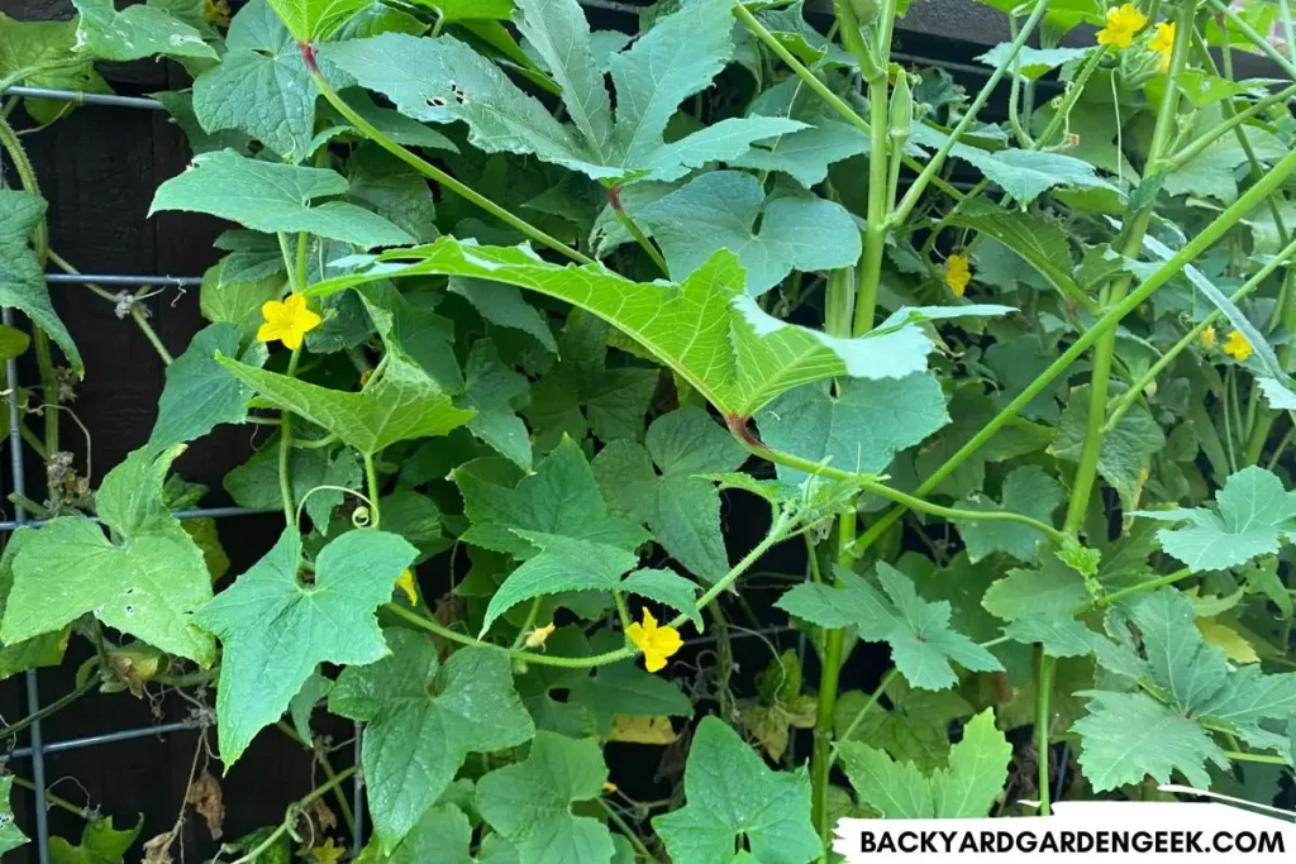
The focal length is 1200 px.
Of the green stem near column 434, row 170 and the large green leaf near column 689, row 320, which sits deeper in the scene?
The green stem.
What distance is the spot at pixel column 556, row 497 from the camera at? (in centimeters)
75.4 centimeters.
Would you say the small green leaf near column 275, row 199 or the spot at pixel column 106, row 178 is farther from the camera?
The spot at pixel column 106, row 178.
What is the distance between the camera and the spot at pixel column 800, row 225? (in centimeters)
78.0 centimeters.
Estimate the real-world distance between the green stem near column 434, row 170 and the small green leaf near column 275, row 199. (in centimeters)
9.3 centimeters.
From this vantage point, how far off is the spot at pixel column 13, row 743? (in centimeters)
84.4 centimeters.
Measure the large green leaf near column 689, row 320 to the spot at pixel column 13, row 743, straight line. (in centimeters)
60.0 centimeters.
